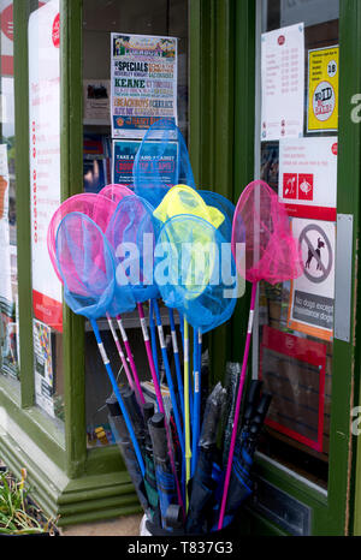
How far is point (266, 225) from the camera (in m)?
2.475
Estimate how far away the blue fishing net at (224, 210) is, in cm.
261.1
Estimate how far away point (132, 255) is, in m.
2.461
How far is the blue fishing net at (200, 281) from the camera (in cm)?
229.7
